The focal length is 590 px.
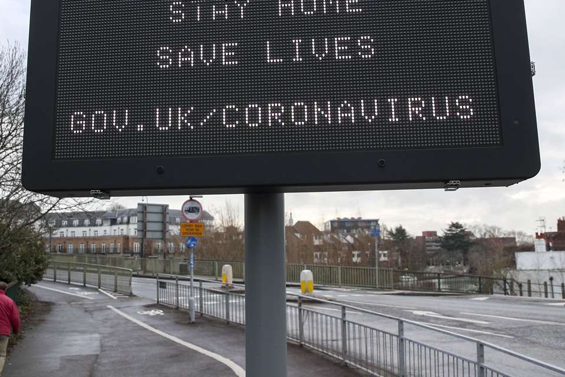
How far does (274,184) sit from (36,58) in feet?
5.01

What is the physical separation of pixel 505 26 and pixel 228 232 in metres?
49.0

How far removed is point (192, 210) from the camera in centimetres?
1663

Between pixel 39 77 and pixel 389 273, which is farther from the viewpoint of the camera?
pixel 389 273

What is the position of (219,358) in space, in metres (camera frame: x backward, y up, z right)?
(-10.80, -3.02, -1.15)

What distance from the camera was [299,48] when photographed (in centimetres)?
322

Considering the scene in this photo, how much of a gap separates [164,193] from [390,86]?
4.49ft

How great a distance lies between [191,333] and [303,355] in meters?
4.02

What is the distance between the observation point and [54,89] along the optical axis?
3160 mm

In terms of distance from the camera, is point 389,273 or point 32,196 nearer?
point 32,196

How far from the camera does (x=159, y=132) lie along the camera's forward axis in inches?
123

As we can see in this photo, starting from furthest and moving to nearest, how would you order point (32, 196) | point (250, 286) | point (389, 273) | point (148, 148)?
point (389, 273), point (32, 196), point (250, 286), point (148, 148)

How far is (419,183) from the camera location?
3.18 meters

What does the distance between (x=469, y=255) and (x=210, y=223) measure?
35.0m

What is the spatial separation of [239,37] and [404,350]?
21.9ft

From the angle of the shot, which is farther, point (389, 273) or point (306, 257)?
point (306, 257)

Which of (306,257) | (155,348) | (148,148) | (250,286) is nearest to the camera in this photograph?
(148,148)

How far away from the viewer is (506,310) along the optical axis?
2025 cm

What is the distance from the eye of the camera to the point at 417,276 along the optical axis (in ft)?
102

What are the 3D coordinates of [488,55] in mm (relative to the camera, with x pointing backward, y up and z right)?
(-3183, 707, 1086)

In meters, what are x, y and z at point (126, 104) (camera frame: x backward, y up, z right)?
(-3.16, 0.46, -0.86)

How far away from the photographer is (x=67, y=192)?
3.23 meters

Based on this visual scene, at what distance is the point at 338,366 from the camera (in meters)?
10.0
